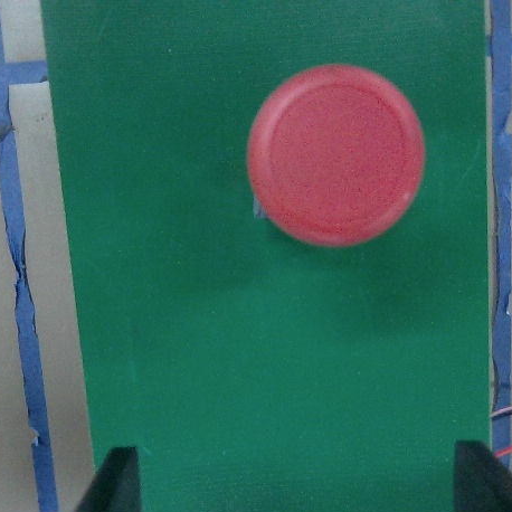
I'm aiming for the red button: left or right from here? -> In the photo, the red button is found to the right of the gripper.
In the camera on the hand, the red button is how much up or down from the gripper center line? No need to be exact. -> Aligning the fingers with the red button, as seen in the wrist camera, takes a vertical move of 4 inches up.
What is the depth value of the red button? No need to be exact. -> The range from the camera to the red button is 6 inches.
